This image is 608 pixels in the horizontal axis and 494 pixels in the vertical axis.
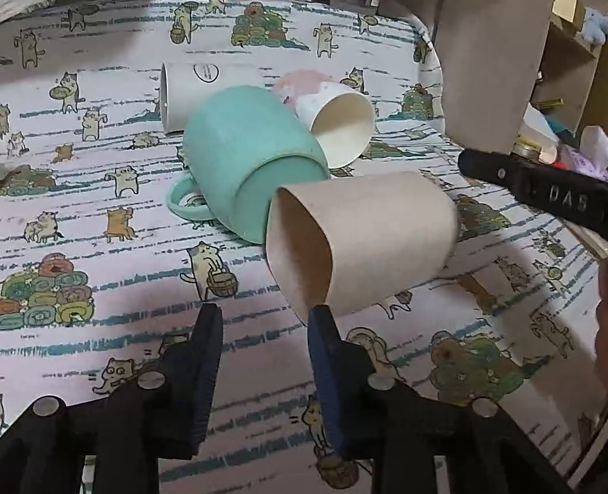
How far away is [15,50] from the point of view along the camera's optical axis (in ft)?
0.854

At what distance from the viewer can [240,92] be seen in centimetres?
23.4

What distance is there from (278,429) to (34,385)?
12.8 centimetres

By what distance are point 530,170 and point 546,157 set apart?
0.469 m

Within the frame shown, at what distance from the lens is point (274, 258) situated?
22.6 centimetres

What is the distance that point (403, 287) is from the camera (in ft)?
0.701

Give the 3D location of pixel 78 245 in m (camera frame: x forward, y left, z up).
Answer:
(0.213, 0.158, -0.001)

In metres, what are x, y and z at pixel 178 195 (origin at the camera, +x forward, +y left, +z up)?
(0.271, 0.101, 0.041)

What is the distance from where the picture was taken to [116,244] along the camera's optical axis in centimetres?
22.1

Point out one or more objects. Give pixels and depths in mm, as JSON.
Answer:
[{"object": "mint green handled mug", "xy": [251, 167], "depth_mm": 194}, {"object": "cat-print tablecloth", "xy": [44, 357], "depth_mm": 147}]

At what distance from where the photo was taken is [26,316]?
0.527ft

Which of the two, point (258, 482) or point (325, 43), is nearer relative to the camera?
point (258, 482)

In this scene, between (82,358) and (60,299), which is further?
(60,299)

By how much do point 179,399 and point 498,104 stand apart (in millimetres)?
532

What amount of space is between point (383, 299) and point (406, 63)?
45.4cm

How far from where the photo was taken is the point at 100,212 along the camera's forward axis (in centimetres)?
24.3

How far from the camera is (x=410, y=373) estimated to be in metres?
0.191
